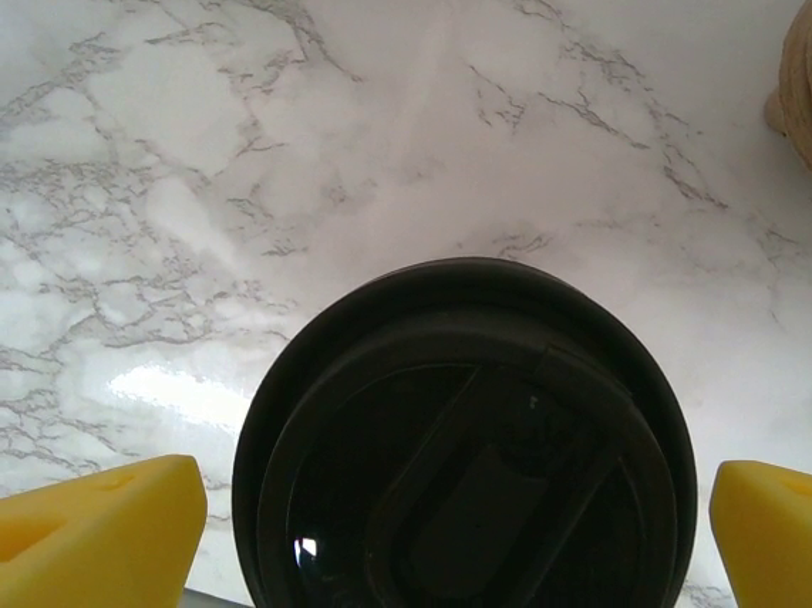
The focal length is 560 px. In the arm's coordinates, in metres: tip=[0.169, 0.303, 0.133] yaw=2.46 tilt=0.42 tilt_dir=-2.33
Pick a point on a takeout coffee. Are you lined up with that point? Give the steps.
Takeout coffee: at (462, 452)
Where the gripper would land: (458, 487)
Gap right in the image ~ 0.001 m
Gap up in the image ~ 0.006 m
Image right, in the arm's axes = (cos(yaw), sin(yaw)) = (cos(2.46), sin(2.46)) = (-0.777, 0.630)
Image up, in the arm's axes = (-sin(yaw), cos(yaw)) = (-0.630, -0.777)
Move = gap right * image right + gap up * image up = 0.001 * (-0.777, 0.630) + 0.006 * (-0.630, -0.777) = (-0.005, -0.004) m
Goal = tip + move = (0.169, 0.303) + (-0.005, -0.004) = (0.164, 0.299) m
Distance to move = sqrt((-0.005)**2 + (-0.004)**2) = 0.006 m
Lined up (within 0.02 m)? 0.006 < 0.02, so yes
